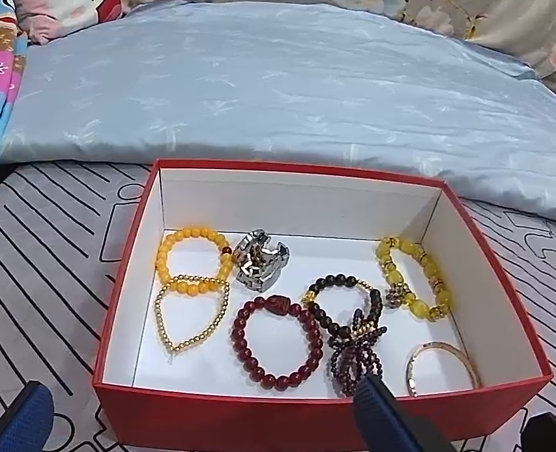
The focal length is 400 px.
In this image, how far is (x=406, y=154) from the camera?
15.69 inches

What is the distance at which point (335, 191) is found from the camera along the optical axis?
11.96 inches

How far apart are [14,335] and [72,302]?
1.87 inches

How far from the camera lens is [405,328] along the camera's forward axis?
0.868ft

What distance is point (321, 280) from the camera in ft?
0.92

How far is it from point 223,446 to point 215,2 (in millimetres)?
1097

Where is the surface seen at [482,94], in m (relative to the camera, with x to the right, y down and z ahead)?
(0.422, -0.269, 0.710)

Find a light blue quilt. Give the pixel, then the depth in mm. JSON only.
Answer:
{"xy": [298, 92], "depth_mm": 501}

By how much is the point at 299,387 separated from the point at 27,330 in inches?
6.94

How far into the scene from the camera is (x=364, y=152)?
15.32 inches

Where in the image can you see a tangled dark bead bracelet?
[353,327]

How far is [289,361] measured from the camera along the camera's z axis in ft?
0.76

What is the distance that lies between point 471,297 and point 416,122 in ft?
0.95

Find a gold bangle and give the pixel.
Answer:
[441,369]

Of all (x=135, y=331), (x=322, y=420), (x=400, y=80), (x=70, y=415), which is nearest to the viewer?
(x=322, y=420)

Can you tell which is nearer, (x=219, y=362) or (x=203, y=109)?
(x=219, y=362)

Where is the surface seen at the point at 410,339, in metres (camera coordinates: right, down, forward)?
(0.093, 0.074, 0.257)

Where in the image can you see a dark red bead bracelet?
[275,343]

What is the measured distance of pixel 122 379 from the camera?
179 millimetres

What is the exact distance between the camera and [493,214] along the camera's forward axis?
0.40m

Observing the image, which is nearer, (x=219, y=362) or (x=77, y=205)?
(x=219, y=362)

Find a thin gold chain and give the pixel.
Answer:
(193,317)

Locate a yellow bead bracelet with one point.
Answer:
(412, 278)
